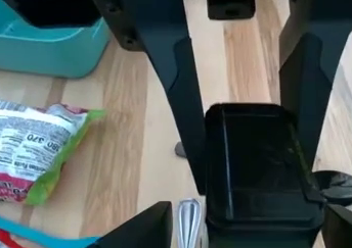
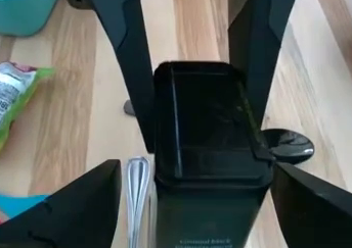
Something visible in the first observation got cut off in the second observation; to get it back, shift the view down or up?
up
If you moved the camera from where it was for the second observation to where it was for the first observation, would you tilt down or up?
up
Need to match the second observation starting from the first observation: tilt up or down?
down
